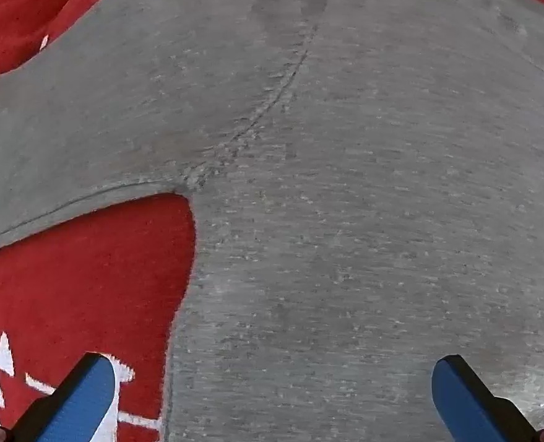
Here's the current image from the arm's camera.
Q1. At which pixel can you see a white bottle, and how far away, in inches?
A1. Not in view.

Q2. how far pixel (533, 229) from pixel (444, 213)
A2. 2.1 inches.

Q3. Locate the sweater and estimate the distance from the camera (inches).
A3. (423, 226), 6.4 inches

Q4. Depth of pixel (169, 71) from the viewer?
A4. 7.4 inches.

